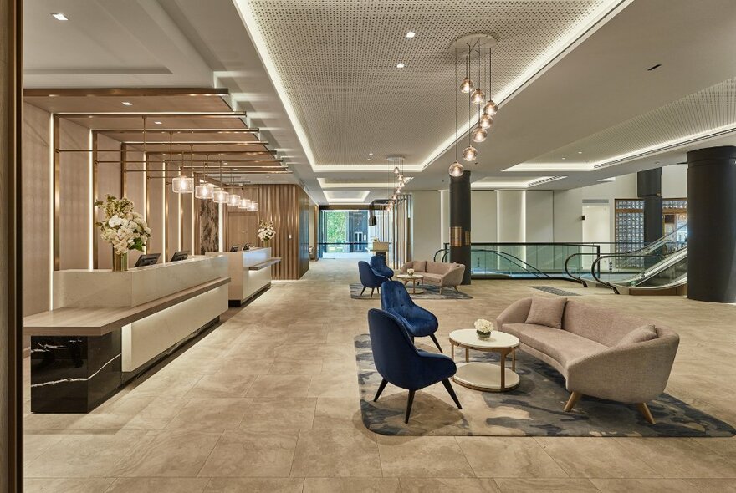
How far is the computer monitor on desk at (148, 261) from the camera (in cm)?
493.8
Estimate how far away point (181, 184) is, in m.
5.582
